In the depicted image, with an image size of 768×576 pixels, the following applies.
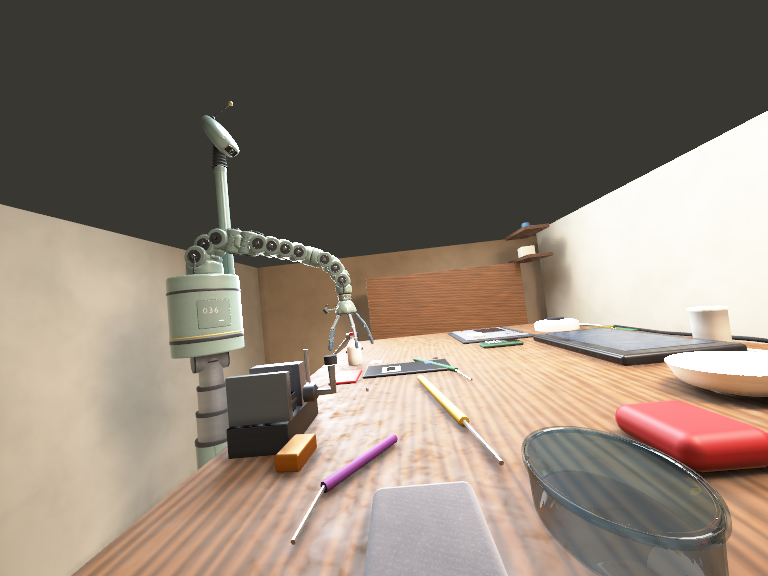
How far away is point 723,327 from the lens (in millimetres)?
1022

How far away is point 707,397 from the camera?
0.63 m

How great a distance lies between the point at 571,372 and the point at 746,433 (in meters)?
0.53

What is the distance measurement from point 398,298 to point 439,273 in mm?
437

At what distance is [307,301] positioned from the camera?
3298mm

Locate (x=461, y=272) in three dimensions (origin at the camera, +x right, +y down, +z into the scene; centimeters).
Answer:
(70.3, -14.1, 276.8)

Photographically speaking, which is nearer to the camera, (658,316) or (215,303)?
(215,303)

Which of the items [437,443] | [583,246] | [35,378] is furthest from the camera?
[583,246]

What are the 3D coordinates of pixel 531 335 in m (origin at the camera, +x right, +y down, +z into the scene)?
(0.795, 0.256, 1.644)

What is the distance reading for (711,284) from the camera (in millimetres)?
1370

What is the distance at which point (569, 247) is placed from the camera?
2.44 meters

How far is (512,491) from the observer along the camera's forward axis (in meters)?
0.40

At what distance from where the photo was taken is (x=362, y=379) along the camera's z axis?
110.8cm

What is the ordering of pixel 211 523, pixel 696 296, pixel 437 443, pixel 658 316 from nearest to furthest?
pixel 211 523, pixel 437 443, pixel 696 296, pixel 658 316

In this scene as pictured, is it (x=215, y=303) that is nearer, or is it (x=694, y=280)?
(x=215, y=303)

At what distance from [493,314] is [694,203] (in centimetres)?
153.7

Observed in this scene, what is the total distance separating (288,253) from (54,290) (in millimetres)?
1041

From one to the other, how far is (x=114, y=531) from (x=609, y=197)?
3292 mm

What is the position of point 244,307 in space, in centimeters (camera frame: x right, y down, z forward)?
(-135.9, 19.0, 297.3)

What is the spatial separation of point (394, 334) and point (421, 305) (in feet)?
1.18

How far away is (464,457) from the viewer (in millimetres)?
497

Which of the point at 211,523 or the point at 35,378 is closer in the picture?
the point at 211,523

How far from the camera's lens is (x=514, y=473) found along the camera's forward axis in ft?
1.44
